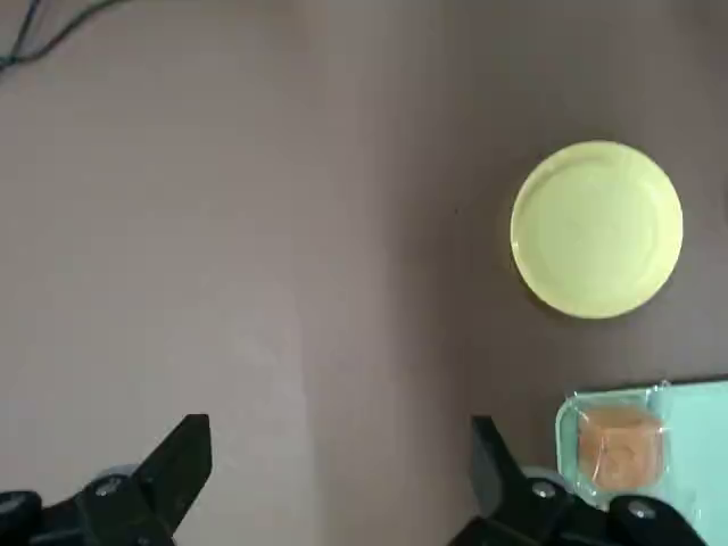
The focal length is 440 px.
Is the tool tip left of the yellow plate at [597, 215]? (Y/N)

Y

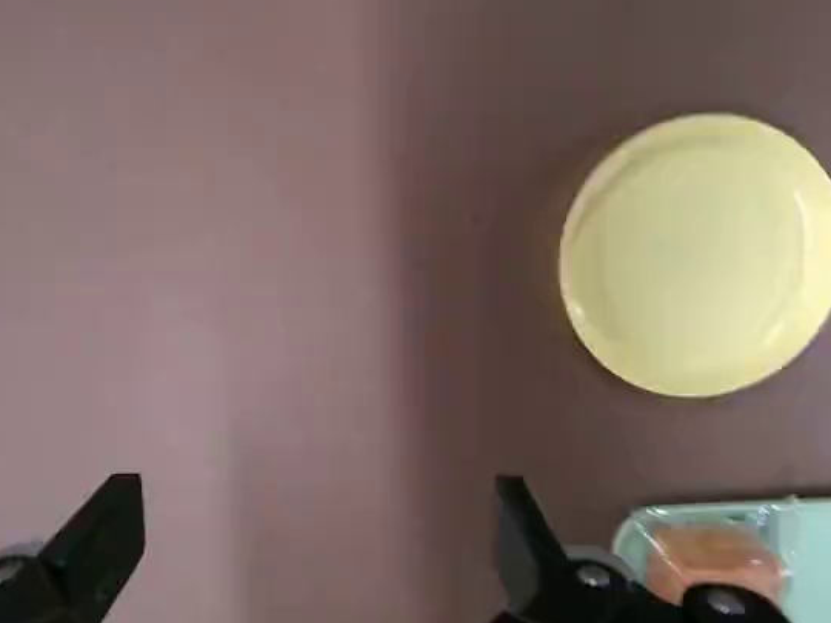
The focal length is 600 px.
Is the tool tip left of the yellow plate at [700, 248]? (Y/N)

Y

